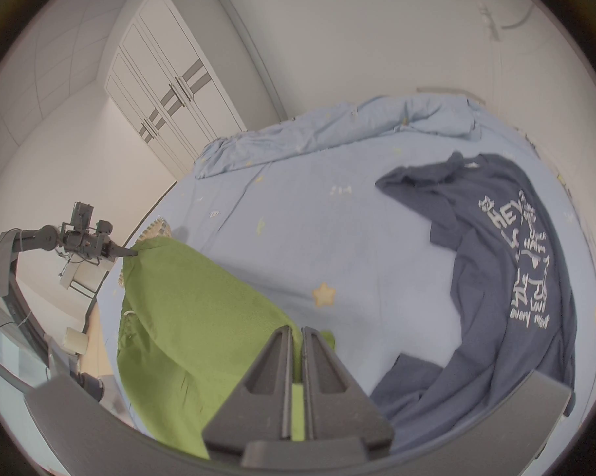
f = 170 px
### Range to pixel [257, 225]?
0.391 meters

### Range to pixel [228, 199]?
0.539 meters

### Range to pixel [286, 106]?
1.303 meters

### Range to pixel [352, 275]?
0.244 meters

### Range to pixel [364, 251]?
0.260 meters

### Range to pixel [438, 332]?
0.154 meters

